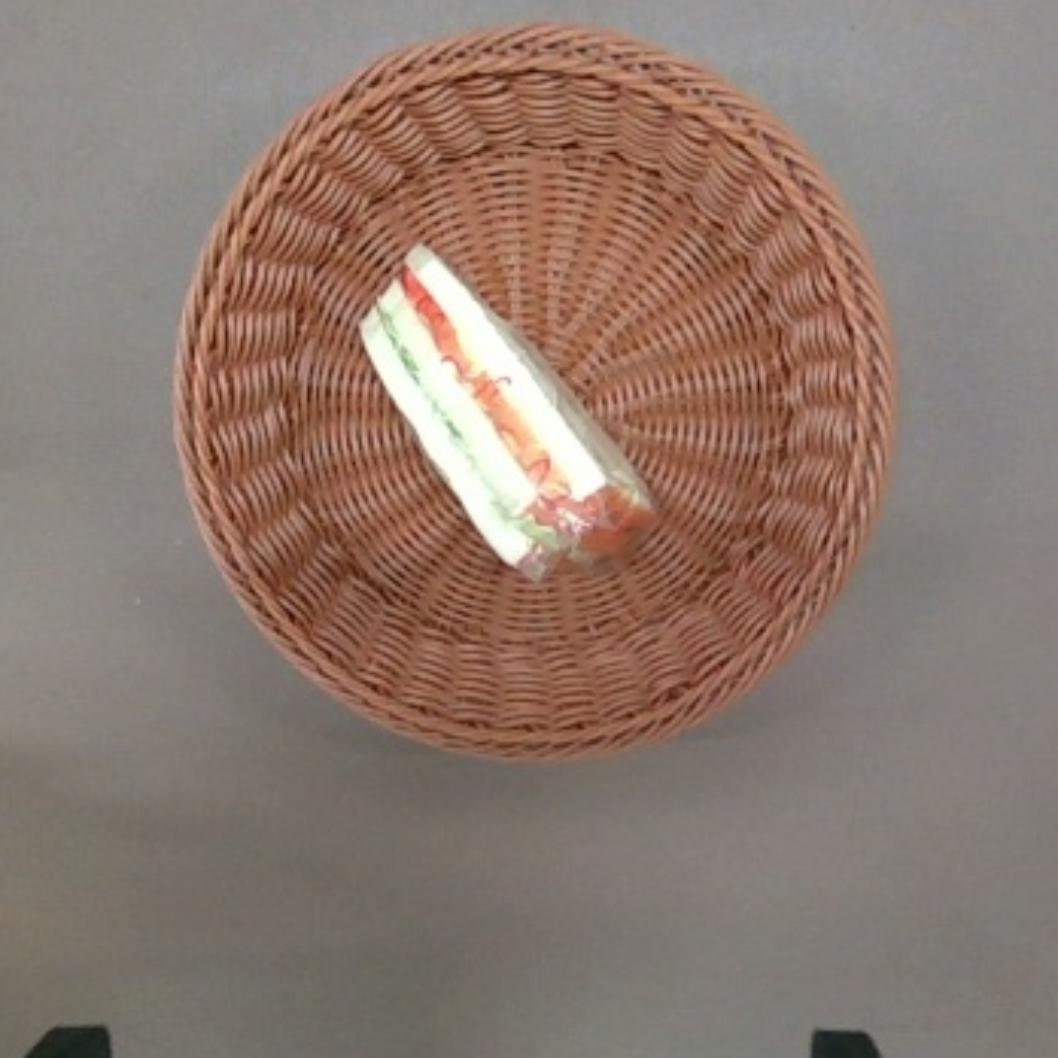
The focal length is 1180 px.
How far away from the viewer does the basket sit?
(A) 879 millimeters
(B) 512 millimeters

B

How far away from the viewer does the sandwich sit?
(A) 435 millimeters
(B) 2748 millimeters
(C) 804 millimeters
(D) 1486 millimeters

A

Would the basket go between two walls 200 millimeters apart?
(A) Yes
(B) No

B

I want to know how far the sandwich at (500, 411) is from the basket at (278, 579).
(A) 138 millimeters
(B) 198 millimeters

A

